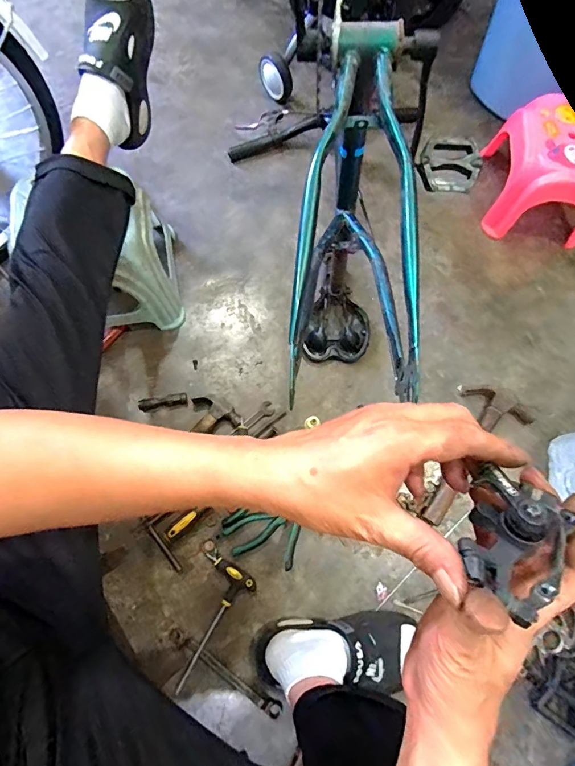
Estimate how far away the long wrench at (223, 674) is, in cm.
66.5
